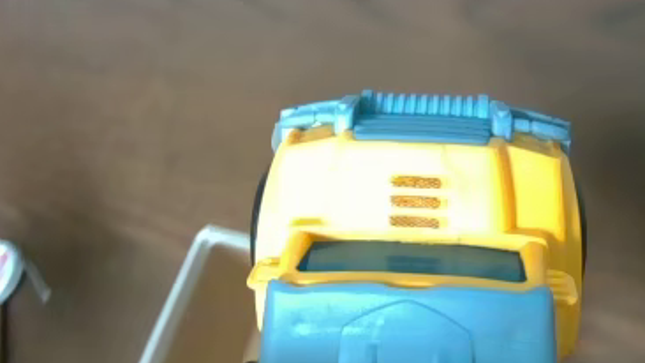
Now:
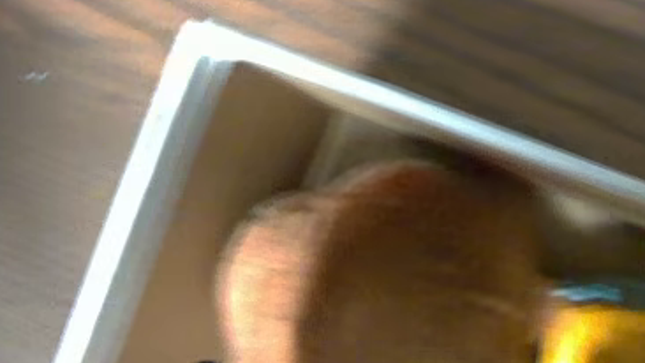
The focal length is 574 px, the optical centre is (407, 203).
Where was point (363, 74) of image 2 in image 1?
hidden
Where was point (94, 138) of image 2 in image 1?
[140, 293]
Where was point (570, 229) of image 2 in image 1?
hidden
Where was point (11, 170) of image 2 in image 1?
[90, 315]
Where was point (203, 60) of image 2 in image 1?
[202, 227]
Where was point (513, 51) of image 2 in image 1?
hidden
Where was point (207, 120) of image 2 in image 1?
[202, 249]
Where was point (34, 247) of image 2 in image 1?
[98, 358]
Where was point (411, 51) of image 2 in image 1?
hidden
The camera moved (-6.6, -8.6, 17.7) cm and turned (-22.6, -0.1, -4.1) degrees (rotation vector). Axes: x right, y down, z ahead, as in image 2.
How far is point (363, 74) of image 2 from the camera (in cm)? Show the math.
In image 1: hidden, so can't triangulate
Depth ≈ 20.7 cm
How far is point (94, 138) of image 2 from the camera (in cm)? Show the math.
In image 1: (140, 293)
Lens distortion: small
With the camera's turn undone = (140, 293) rotated by (22.6, 0.1, 4.1) degrees = (137, 43)
Parallax in y = 43 - 138 = -95 px
Pixels from centre = 43 - 203 = -160 px
Depth = (focal length · move down - pixels from centre · move ahead) / parallax = (574 · (-8.6) - (-160) · 17.7) / (-95) = (-4936.4 - (-2832)) / (-95) = -2104.4 / (-95) = 22.2 cm
